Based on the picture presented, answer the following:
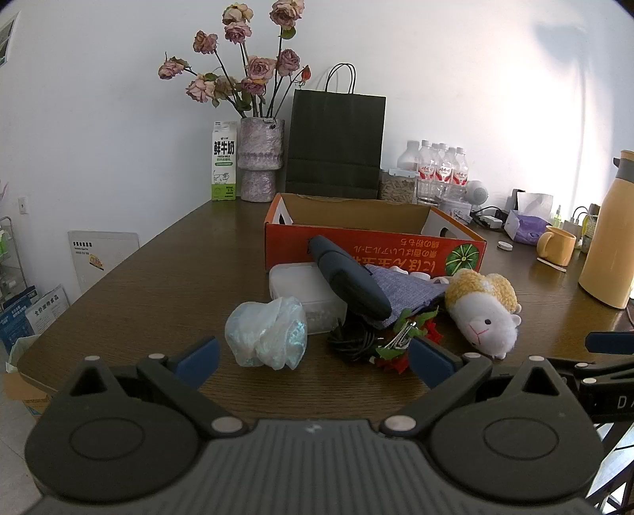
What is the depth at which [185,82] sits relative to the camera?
77.4 cm

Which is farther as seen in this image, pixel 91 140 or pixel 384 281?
pixel 91 140

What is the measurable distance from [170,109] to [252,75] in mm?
400

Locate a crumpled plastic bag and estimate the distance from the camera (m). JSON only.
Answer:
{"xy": [267, 332], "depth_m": 0.220}

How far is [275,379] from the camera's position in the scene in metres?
0.236

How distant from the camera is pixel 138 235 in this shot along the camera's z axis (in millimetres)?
986

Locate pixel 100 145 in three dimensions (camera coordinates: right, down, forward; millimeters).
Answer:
(-824, -456, 844)

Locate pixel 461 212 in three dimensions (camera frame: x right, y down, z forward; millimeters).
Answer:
(433, -155, 794)

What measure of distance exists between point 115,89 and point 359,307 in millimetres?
1146

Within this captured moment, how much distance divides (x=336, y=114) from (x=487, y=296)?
25.35 inches

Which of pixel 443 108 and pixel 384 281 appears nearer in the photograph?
pixel 384 281

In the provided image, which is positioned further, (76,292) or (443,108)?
(76,292)

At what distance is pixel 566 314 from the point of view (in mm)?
349

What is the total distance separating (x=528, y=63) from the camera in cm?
68.6

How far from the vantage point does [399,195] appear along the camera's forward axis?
0.811 meters

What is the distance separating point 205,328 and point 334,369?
0.140 metres

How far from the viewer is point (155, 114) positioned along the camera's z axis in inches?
32.00

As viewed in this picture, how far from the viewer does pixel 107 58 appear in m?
0.701

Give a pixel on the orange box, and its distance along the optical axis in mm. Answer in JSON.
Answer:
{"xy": [373, 238], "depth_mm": 389}
